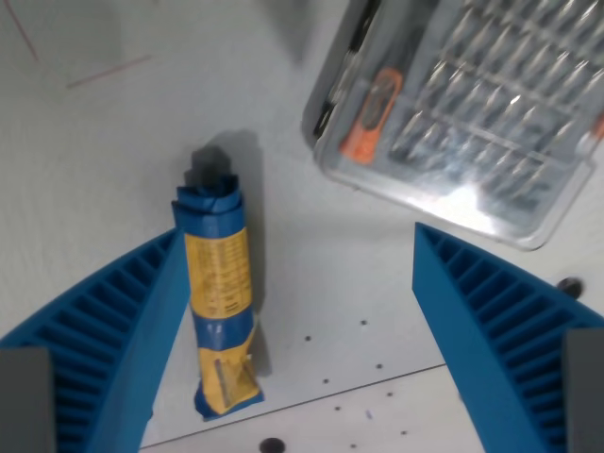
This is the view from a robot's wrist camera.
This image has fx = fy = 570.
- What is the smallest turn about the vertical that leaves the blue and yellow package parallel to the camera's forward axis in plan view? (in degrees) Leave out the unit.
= 0
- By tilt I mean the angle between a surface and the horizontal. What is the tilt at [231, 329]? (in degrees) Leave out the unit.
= 23
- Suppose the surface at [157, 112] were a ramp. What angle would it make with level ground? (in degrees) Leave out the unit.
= 0
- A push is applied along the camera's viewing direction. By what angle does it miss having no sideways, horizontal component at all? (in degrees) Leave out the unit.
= 26
